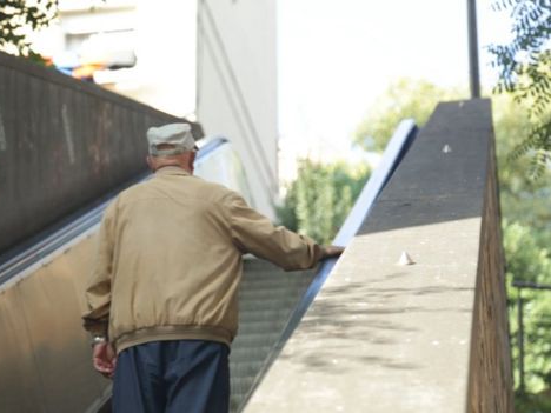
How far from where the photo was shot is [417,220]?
221 inches

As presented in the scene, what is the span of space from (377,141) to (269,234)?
4941 centimetres

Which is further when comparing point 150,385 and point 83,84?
point 83,84

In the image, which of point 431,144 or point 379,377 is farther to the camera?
point 431,144

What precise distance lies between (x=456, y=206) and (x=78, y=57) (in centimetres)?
1430

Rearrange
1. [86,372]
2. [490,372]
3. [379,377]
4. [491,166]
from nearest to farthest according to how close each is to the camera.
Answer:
[379,377] → [490,372] → [86,372] → [491,166]

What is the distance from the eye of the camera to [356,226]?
645 cm

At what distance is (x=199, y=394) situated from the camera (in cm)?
478

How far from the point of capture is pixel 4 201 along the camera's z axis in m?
8.33

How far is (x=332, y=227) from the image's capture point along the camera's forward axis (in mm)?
21830

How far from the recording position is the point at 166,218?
16.3 ft

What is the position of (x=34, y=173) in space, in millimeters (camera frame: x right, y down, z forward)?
(-1696, -232, 8989)

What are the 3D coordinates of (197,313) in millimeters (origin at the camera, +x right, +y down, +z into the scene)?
(-292, 400, 4779)

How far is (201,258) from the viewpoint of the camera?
16.0ft

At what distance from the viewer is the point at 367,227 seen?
18.3 feet

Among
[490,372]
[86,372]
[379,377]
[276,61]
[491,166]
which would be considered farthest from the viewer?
[276,61]

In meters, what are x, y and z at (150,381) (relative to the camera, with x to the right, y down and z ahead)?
(-0.47, 0.66, 4.83)

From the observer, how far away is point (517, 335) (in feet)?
53.3

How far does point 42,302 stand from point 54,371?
1.34ft

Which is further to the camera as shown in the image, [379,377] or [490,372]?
[490,372]

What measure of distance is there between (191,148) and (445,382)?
6.83 feet

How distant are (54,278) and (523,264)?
62.6 feet

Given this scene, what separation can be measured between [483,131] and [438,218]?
3.33 m
